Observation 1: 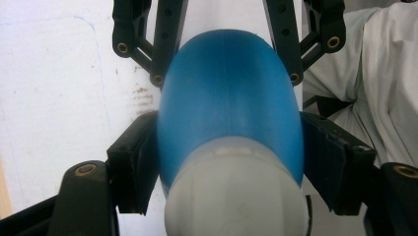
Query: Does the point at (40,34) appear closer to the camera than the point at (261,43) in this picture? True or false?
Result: false
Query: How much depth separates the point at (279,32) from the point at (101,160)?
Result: 26.9 cm more distance.
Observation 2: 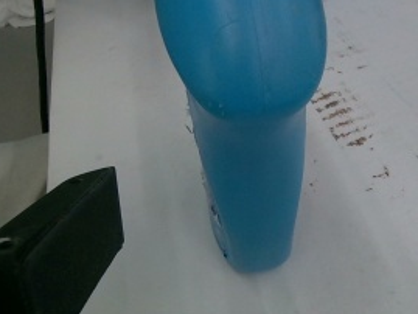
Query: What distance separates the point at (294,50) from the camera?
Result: That's 9.0 cm.
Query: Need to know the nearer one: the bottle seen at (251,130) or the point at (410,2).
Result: The bottle seen at (251,130) is nearer the lens.
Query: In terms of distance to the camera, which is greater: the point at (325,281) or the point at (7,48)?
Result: The point at (7,48) is farther.
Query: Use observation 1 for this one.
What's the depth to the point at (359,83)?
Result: The depth is 43.3 cm.
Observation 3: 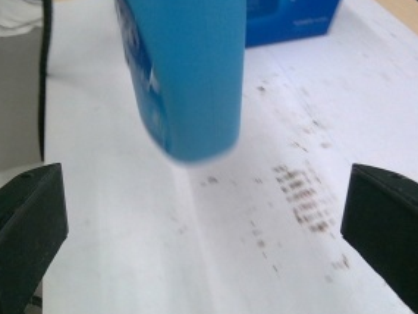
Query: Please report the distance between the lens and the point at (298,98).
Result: Close to 38.3 cm.
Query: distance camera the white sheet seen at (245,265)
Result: 26.4 cm from the camera.
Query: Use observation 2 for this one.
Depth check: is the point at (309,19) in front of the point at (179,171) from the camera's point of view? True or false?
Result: true
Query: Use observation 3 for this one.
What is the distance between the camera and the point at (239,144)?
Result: 33.9 cm.
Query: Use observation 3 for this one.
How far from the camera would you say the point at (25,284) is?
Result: Maybe 6.7 cm.
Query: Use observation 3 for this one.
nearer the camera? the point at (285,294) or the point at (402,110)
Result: The point at (285,294), I think.
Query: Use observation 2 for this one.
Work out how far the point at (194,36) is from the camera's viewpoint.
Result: 9.2 cm, roughly.
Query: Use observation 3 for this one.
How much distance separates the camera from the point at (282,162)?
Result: Somewhere near 32.8 cm.
